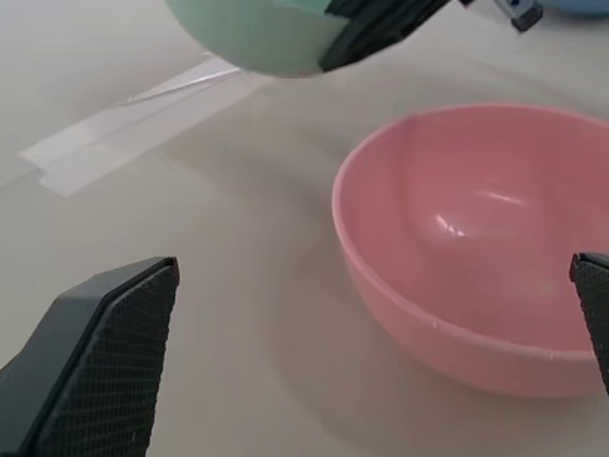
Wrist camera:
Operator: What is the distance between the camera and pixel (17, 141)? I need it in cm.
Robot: Roughly 35.7 cm from the viewpoint.
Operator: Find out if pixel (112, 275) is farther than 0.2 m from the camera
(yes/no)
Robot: No
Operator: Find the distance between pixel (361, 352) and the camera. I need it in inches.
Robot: Approximately 8.8 in.
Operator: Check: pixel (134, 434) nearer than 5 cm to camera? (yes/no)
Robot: No
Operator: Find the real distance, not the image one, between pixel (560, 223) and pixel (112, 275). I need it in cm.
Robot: My estimate is 22.5 cm.
